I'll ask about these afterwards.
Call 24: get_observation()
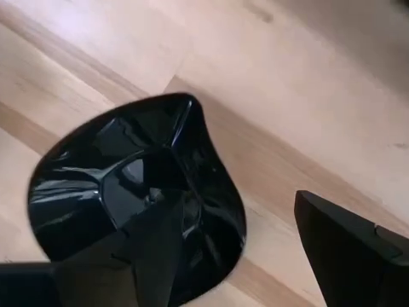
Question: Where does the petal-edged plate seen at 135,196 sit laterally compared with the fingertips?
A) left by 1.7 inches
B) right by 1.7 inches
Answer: A) left by 1.7 inches

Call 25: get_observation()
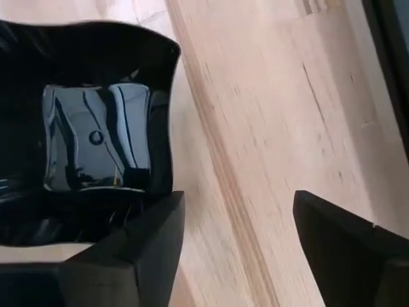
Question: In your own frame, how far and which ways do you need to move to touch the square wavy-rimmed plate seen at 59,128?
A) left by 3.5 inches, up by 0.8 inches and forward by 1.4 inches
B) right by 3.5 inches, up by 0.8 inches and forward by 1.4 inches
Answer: A) left by 3.5 inches, up by 0.8 inches and forward by 1.4 inches

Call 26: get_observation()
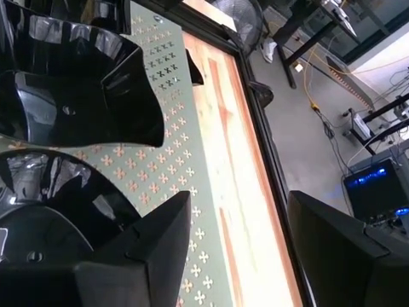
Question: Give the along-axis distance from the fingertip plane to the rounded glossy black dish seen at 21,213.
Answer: 0.5 inches

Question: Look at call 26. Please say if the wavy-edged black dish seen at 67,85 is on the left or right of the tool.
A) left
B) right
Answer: A) left

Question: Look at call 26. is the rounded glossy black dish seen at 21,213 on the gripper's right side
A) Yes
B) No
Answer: B) No

